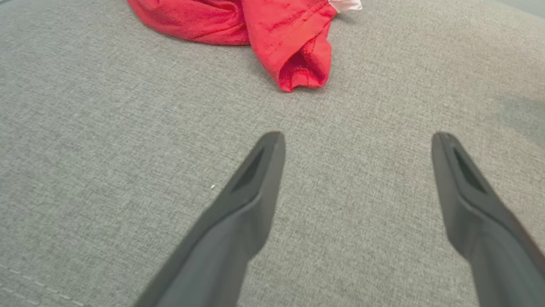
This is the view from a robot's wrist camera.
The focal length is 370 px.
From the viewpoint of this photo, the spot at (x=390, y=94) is 23.9 centimeters away.
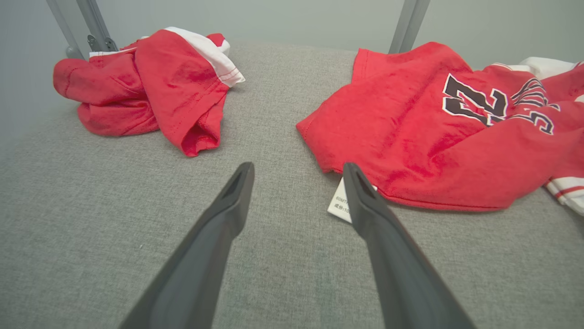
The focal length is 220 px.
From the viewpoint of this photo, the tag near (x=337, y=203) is 16.0 centimeters away.
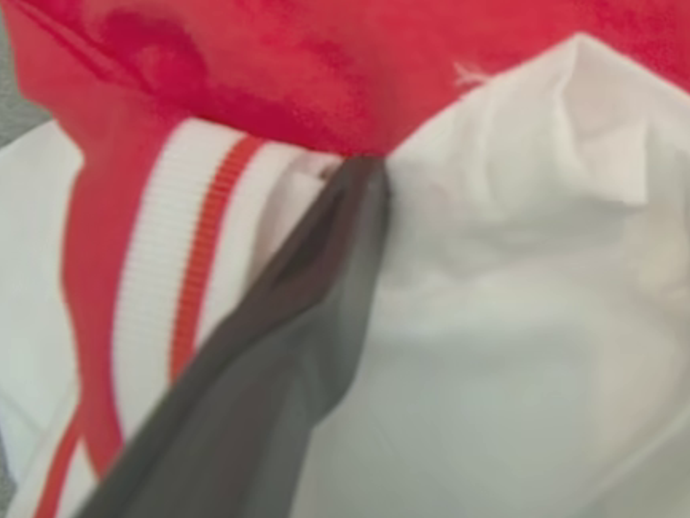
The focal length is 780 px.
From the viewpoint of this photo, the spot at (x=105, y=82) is 13.0 centimeters away.
